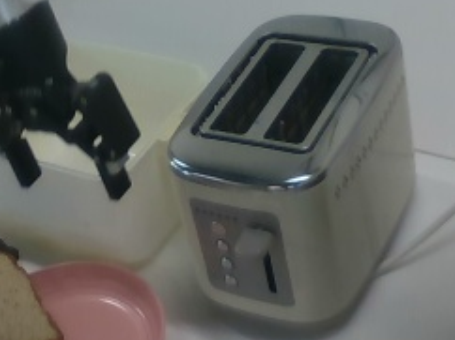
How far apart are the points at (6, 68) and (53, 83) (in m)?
0.04
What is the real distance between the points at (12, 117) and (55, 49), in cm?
7.0
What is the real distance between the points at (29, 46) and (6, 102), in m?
0.07
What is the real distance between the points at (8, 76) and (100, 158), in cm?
9.3
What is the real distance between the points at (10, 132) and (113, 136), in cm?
9.9
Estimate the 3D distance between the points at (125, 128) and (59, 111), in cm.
4.9
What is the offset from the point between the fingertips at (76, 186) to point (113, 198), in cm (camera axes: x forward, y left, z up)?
-3.8, -2.9, -0.4
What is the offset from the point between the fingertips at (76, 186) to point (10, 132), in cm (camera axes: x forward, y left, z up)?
-2.1, 4.9, 4.4
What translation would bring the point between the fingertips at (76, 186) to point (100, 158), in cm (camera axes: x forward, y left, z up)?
-6.1, -2.0, 2.7
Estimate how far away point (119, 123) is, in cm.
82.2
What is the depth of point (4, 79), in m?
0.80
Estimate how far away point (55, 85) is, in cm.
80.8
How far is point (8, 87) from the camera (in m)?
0.80
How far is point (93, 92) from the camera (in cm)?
79.4
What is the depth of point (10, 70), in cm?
79.0
